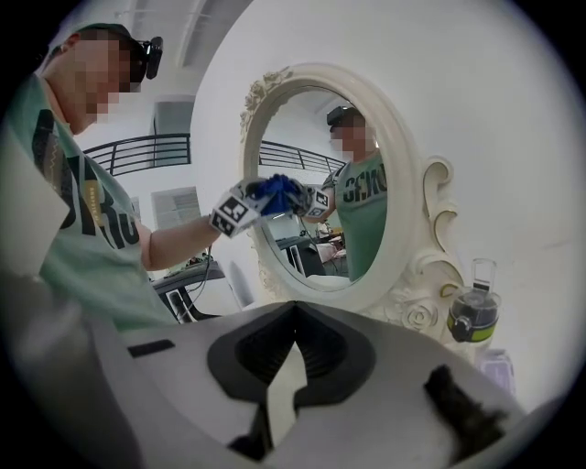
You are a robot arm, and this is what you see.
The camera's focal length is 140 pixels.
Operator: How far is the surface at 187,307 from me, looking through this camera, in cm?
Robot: 58.1
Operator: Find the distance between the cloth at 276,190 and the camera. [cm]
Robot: 37.6
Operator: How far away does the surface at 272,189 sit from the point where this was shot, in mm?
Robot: 368
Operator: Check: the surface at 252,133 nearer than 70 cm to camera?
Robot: yes
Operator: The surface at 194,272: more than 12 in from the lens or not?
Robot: yes
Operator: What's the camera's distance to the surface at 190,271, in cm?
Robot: 72.4
